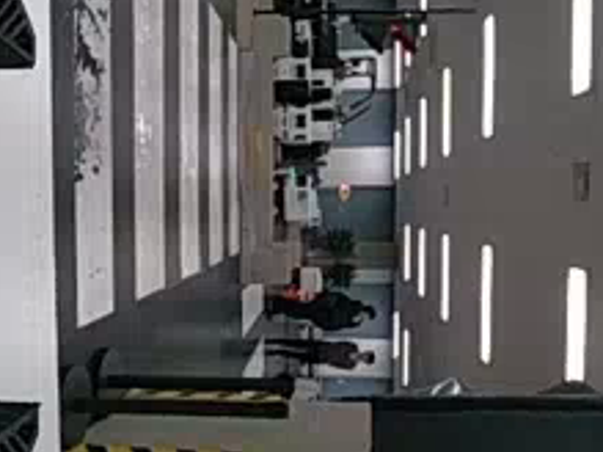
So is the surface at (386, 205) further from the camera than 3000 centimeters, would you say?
No
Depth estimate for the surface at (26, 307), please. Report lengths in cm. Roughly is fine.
It's about 61 centimeters away.
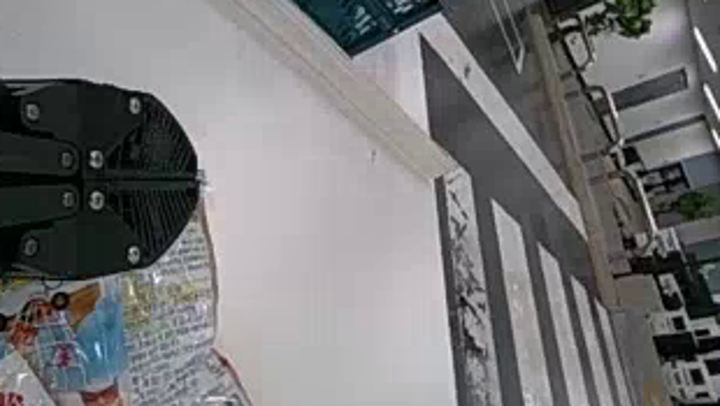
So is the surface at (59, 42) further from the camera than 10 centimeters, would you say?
Yes
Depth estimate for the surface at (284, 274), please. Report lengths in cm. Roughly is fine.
It's about 36 centimeters away.
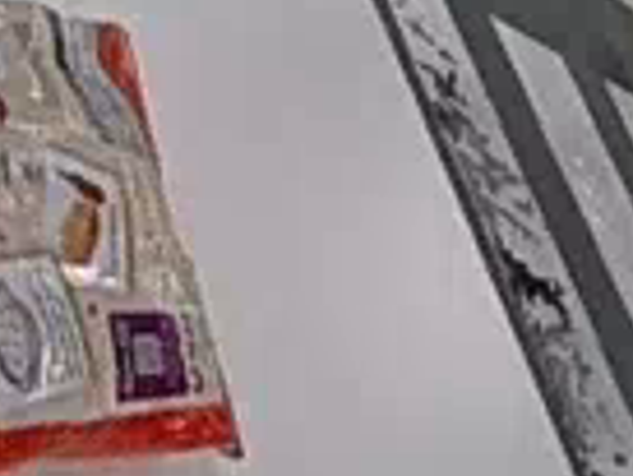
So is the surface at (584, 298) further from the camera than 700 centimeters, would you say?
No
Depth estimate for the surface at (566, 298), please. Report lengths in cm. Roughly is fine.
It's about 278 centimeters away.
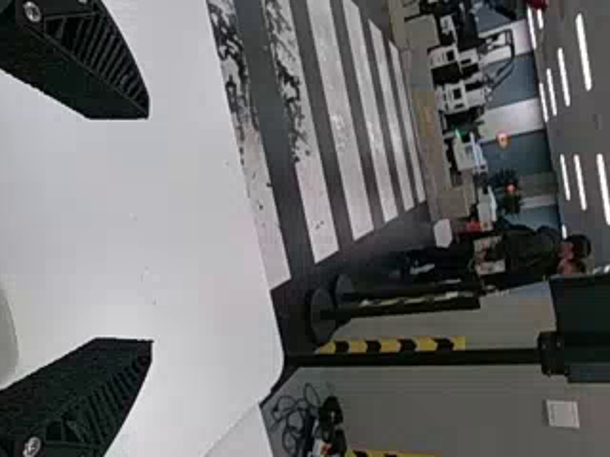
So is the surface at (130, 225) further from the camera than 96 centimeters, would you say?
No
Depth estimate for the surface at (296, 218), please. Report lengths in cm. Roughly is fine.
It's about 237 centimeters away.
